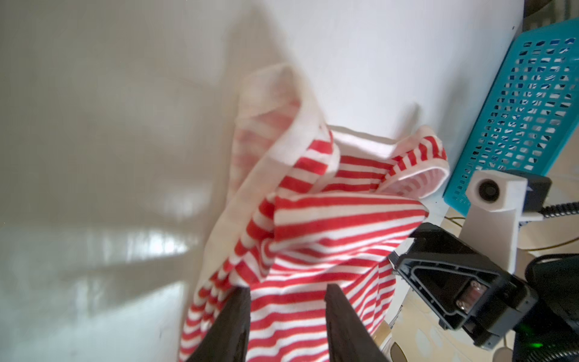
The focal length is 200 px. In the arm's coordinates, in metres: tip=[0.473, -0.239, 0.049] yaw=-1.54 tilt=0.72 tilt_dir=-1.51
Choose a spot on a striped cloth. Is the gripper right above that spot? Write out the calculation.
Striped cloth: pixel (338, 250)
Spot straight below the gripper: (272, 281)
Gap right in the picture ≈ 0.023 m
Gap up in the picture ≈ 0.019 m
Picture right, in the arm's axes = (cos(yaw), sin(yaw)) = (cos(-1.54), sin(-1.54)) = (0.031, -1.000)
Picture up, in the arm's axes = (-sin(yaw), cos(yaw)) = (1.000, 0.031)
Move = gap right × picture right + gap up × picture up = 0.023 × (0.031, -1.000) + 0.019 × (1.000, 0.031) = (0.020, -0.022) m
Goal = tip + move = (0.473, -0.239) + (0.020, -0.022) = (0.493, -0.261) m
Distance to move = √(0.020² + (-0.022)²) = 0.030 m
Lined up (within 0.02 m)? 0.030 ≥ 0.02, so no
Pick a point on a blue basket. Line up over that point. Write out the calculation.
Blue basket: pixel (525, 125)
Spot straight below the gripper: (272, 281)
Gap right in the picture ≈ 0.441 m
Gap up in the picture ≈ 0.023 m
Picture right, in the arm's axes = (cos(yaw), sin(yaw)) = (cos(-1.54), sin(-1.54)) = (0.031, -1.000)
Picture up, in the arm's axes = (-sin(yaw), cos(yaw)) = (1.000, 0.031)
Move = gap right × picture right + gap up × picture up = 0.441 × (0.031, -1.000) + 0.023 × (1.000, 0.031) = (0.037, -0.440) m
Goal = tip + move = (0.473, -0.239) + (0.037, -0.440) = (0.510, -0.679) m
Distance to move = √(0.037² + (-0.440)²) = 0.442 m
Lined up before the move (within 0.02 m)? 0.442 ≥ 0.02, so no
